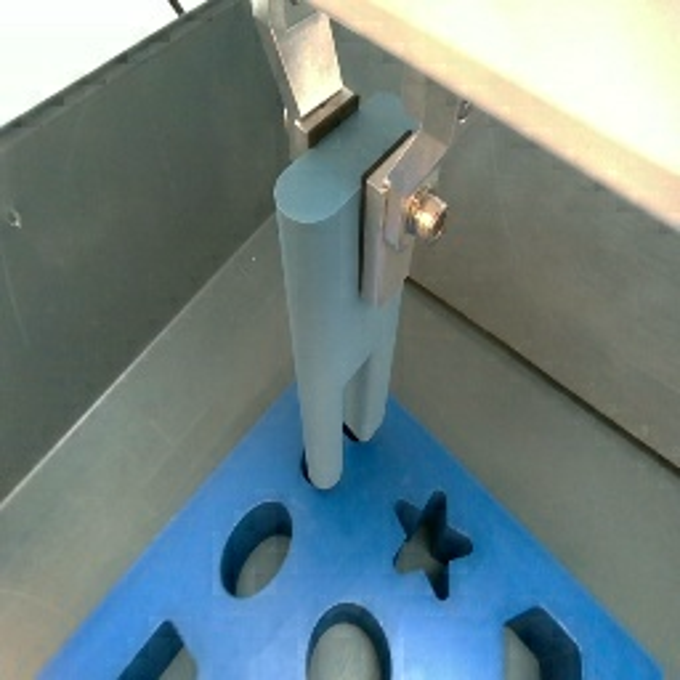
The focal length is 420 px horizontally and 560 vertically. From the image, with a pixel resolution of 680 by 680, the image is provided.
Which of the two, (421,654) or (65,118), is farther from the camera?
(65,118)

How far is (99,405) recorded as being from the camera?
328 millimetres

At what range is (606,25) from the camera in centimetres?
6.2

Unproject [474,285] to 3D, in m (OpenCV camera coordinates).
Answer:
(0.122, -0.035, 0.357)

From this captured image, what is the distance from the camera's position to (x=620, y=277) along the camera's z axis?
0.307 m

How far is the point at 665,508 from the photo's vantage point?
0.295 meters

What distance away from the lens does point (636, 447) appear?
12.42 inches

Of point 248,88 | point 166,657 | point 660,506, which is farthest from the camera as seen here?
point 248,88

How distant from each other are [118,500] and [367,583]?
18.5 centimetres

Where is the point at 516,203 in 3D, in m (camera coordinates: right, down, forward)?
(0.150, -0.083, 0.335)

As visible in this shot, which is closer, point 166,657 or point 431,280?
point 166,657

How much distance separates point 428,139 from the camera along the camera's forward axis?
0.109m

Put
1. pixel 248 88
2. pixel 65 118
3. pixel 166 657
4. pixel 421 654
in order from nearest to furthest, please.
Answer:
pixel 421 654 < pixel 166 657 < pixel 65 118 < pixel 248 88

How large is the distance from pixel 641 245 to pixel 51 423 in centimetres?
44.6

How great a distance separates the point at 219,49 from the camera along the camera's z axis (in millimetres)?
335

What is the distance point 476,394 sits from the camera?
13.23 inches

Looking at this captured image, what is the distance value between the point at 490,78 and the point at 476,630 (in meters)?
0.212

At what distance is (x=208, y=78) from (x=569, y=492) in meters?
0.368

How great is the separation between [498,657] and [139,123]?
1.129ft

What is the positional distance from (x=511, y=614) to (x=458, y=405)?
133mm

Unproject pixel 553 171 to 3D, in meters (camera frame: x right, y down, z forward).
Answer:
(0.173, -0.099, 0.321)

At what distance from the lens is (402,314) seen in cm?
37.2

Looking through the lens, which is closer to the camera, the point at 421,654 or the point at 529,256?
the point at 421,654
